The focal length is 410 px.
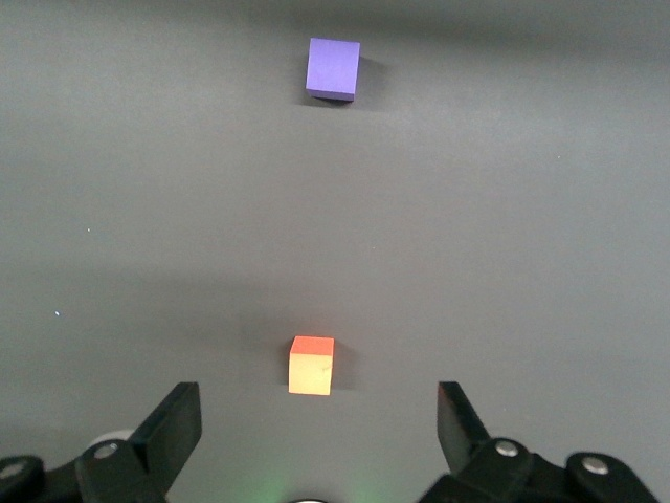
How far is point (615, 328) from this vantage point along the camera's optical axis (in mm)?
612

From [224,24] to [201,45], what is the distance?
0.138ft

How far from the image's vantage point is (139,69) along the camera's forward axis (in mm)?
558

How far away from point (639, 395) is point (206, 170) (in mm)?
751

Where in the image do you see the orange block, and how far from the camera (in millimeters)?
(311, 367), 577 millimeters

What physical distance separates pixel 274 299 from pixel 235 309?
0.214 ft

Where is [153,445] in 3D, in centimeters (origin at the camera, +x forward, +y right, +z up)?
(11.7, -5.4, -5.6)

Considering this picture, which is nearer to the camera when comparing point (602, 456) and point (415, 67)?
point (602, 456)

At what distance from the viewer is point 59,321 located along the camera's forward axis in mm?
642

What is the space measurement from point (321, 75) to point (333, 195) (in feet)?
0.530

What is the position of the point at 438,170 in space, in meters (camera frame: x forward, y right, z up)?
(0.573, 0.142, 0.117)

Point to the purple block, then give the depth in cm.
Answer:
(334, 68), 49.5 cm

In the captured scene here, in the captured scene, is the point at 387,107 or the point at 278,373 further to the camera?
the point at 278,373

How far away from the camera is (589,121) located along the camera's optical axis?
55.2 cm

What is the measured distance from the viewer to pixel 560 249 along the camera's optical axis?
59.0 centimetres

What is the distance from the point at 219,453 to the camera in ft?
2.236

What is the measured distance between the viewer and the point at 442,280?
23.86 inches

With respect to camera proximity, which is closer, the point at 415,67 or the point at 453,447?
the point at 453,447

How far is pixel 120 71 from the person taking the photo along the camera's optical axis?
0.560 m
